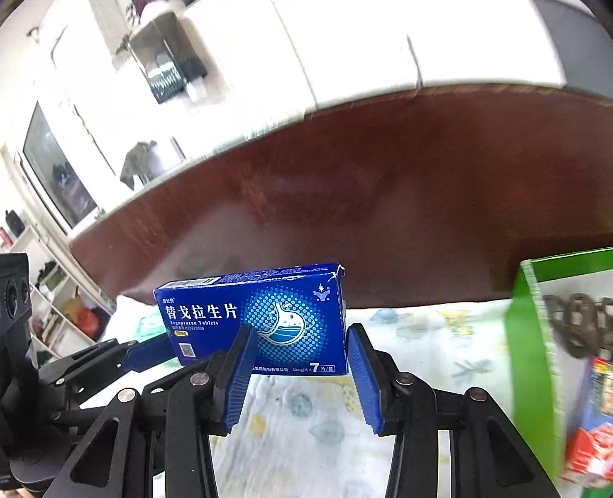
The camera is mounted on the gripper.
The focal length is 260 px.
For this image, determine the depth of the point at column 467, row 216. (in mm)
123 mm
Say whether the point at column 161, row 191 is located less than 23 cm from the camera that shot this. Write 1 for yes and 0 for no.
1
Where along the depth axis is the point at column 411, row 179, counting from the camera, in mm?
121 mm
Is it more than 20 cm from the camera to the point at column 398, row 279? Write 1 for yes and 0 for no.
0
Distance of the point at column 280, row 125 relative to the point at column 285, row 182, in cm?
3.4 cm
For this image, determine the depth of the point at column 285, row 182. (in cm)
14.2 cm
